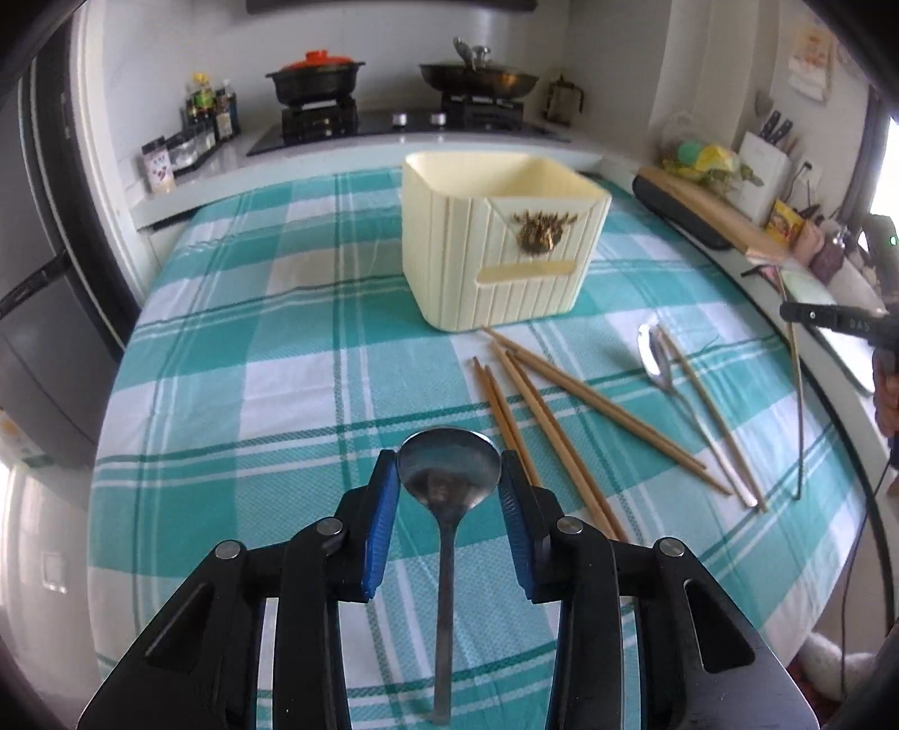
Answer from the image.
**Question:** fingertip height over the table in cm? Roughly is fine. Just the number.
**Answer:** 9

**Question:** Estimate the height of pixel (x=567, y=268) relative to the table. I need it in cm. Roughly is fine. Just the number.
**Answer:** 6

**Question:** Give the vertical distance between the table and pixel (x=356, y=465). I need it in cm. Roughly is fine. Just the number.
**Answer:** 0

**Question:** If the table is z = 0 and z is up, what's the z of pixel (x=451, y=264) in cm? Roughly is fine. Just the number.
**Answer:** 7

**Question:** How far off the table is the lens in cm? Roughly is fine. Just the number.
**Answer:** 21

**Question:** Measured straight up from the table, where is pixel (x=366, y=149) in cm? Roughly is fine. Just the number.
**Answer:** 5

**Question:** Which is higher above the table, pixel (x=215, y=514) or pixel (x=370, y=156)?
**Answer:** pixel (x=370, y=156)

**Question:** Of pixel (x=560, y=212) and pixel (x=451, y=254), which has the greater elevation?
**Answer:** pixel (x=560, y=212)

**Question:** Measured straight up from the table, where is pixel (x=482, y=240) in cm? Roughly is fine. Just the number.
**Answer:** 9

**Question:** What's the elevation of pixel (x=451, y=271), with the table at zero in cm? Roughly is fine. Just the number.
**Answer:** 6

